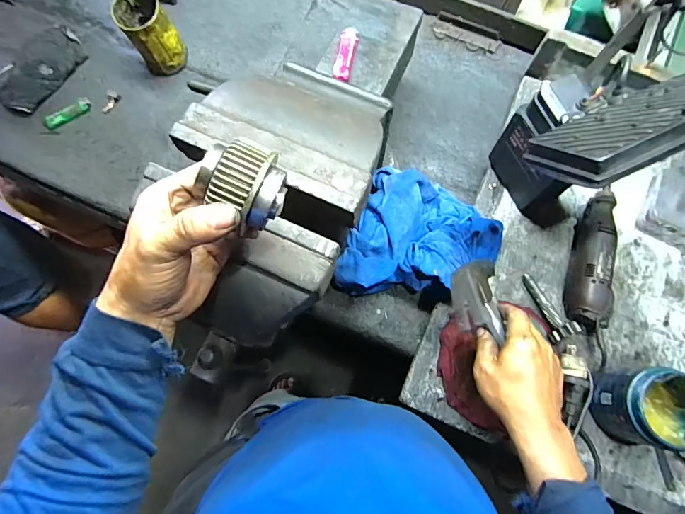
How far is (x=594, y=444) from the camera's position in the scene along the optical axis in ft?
1.81

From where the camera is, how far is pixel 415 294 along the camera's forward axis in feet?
2.10

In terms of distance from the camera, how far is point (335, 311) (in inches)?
24.74

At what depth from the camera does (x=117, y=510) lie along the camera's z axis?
0.32 meters

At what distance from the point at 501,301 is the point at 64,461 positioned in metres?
0.53

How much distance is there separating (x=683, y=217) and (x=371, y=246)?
47.5 centimetres

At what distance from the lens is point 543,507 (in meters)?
0.38

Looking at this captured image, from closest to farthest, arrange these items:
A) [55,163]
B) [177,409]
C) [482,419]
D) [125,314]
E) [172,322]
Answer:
[125,314] < [172,322] < [482,419] < [55,163] < [177,409]

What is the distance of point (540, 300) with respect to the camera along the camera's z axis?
59.3cm

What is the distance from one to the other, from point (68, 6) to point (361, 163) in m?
0.75

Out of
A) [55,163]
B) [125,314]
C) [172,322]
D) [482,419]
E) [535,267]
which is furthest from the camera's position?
[55,163]

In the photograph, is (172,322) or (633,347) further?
(633,347)

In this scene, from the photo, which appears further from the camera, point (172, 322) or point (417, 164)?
point (417, 164)

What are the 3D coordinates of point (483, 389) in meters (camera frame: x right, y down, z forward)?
(0.153, 0.144, 0.447)

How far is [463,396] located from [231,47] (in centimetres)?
70.6

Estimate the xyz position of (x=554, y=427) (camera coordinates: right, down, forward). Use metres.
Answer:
(0.212, 0.170, 0.413)

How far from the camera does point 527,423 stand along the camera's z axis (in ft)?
1.35

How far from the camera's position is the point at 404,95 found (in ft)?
2.41

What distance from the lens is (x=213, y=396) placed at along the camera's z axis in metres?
1.37

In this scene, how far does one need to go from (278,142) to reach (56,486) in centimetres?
32.9

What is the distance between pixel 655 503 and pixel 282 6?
97.7cm

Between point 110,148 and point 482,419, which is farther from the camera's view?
point 110,148

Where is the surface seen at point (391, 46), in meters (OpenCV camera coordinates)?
(0.068, -0.291, 0.571)
